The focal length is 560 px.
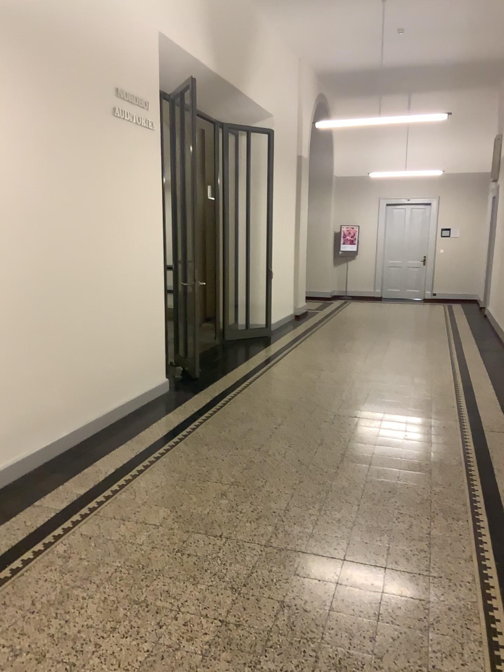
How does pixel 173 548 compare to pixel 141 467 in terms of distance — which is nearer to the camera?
pixel 173 548

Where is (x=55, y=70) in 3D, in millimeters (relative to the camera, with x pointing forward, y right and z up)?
(3729, -1303, 1715)

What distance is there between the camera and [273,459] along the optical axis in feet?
13.0

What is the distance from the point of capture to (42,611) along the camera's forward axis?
2.33 m

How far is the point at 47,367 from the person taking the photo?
3852mm

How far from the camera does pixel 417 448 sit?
4.12 m

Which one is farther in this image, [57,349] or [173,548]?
[57,349]

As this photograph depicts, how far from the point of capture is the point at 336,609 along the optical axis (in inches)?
93.1

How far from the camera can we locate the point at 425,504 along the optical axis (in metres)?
3.30

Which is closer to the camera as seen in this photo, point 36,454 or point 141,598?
point 141,598

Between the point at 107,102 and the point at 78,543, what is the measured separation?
319 centimetres

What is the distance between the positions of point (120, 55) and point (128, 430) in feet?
9.74

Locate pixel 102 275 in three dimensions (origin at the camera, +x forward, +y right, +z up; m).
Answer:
(4.41, -1.17, 0.42)

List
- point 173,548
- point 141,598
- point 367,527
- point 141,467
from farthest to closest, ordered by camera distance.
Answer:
point 141,467 > point 367,527 > point 173,548 > point 141,598

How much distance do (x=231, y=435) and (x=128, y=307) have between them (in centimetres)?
142

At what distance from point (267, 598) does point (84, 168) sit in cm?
315

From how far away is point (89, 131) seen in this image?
162 inches

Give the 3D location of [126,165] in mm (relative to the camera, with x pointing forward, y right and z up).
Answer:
(4602, -1026, 1341)

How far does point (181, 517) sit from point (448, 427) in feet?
8.03

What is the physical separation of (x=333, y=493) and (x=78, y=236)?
2.53m

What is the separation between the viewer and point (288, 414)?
4898 mm

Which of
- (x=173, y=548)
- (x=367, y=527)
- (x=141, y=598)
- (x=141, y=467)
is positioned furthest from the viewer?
(x=141, y=467)

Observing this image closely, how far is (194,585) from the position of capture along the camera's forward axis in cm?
252
